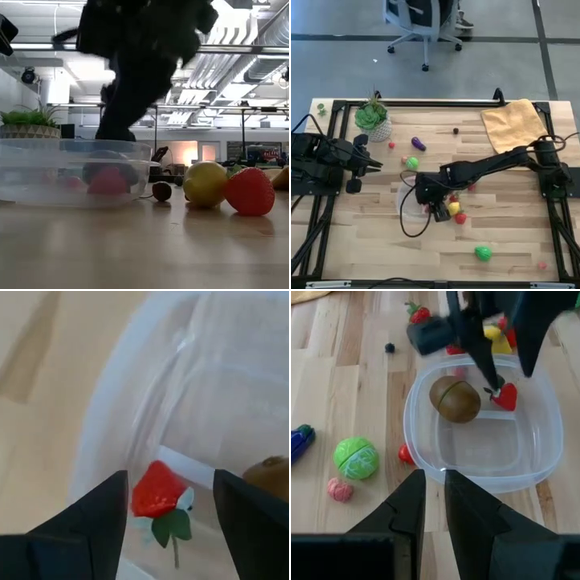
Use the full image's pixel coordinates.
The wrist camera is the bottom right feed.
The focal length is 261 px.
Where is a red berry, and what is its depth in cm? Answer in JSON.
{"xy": [405, 454], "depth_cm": 31.4}
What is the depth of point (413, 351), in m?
0.399
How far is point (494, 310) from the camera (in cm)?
23.5
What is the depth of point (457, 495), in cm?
8.5
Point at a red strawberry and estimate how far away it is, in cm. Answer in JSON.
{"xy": [505, 395], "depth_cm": 32.9}
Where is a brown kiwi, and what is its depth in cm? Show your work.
Pixel: (455, 399)
Edges: (436, 380), (473, 417)
Apparent size = sqrt((473 - 436)**2 + (417 - 380)**2) = 52 px
Real size ~ 6.8 cm
Distance = focal length * real size / apparent size = 261 * 6.8 / 52 = 34.1 cm
